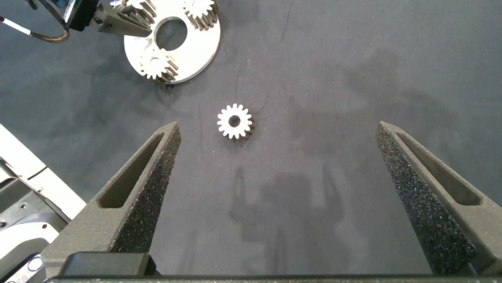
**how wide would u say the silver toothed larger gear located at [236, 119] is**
4.0cm.

